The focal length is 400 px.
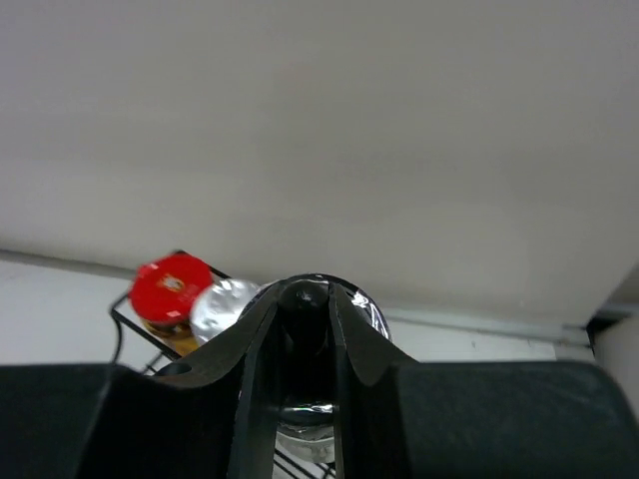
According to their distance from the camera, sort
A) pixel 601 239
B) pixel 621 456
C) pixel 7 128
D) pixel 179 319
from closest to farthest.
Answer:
pixel 621 456, pixel 179 319, pixel 601 239, pixel 7 128

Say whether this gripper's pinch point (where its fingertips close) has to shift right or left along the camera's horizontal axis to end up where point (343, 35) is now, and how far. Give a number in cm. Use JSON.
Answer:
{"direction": "right", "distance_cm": 2.5}

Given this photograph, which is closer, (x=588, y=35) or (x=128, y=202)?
(x=588, y=35)

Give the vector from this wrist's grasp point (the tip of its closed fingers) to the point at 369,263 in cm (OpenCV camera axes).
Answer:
(7.4, 1.2, 41.6)

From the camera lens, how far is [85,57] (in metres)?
0.41

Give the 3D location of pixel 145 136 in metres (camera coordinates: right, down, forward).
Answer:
(-0.211, -0.127, 0.471)

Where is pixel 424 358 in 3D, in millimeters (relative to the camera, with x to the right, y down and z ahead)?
(145, 164, 554)

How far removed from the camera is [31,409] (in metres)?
0.03

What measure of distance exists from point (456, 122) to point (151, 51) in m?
0.31

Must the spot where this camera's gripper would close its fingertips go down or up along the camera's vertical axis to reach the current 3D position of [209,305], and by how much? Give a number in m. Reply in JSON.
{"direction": "down", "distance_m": 0.026}

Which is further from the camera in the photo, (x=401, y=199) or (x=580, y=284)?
(x=580, y=284)

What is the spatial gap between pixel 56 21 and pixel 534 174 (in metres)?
0.51

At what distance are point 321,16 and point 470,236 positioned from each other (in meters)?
0.31

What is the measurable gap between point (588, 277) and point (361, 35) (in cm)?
42.0

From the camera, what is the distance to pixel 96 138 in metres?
0.49

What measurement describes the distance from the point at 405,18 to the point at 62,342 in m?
0.63

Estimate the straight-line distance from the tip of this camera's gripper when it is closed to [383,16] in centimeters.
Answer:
28.4

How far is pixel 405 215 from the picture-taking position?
0.49m

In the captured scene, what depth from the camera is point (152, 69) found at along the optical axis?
1.330ft

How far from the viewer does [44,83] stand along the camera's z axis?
1.450ft

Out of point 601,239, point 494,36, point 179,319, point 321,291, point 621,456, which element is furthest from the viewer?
point 601,239

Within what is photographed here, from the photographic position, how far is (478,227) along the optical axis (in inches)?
18.87

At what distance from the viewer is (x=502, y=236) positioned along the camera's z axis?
0.48m

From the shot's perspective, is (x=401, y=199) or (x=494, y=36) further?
(x=401, y=199)

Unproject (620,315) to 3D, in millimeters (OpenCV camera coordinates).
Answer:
(439, 108, 573)

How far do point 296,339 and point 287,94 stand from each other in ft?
1.06

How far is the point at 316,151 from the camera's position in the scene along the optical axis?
1.452 ft
